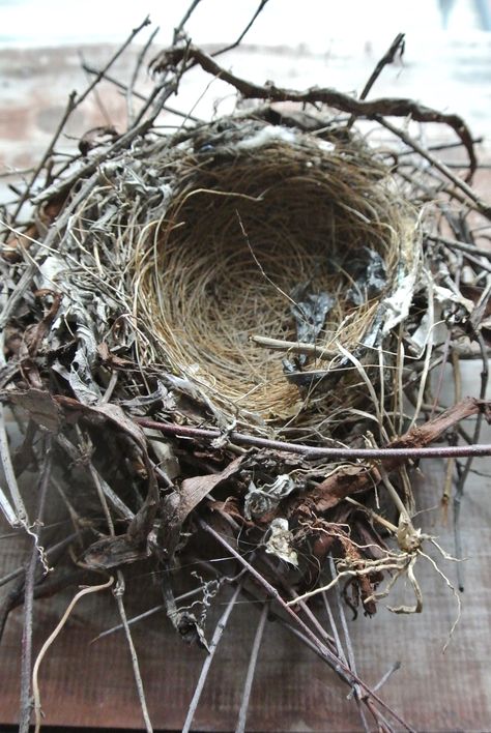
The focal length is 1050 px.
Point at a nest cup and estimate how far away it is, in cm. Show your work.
Location: (270, 266)
Endpoints: (229, 417), (308, 134)
Span in the image = √((308 − 229)² + (417 − 134)²) = 294 px
Real span ≈ 8.8 cm
Depth = focal length × real span / span in the image = 1050 × 8.8 / 294 = 31.4 cm
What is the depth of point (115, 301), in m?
0.280
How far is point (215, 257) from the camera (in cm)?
33.5
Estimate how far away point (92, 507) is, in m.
0.273
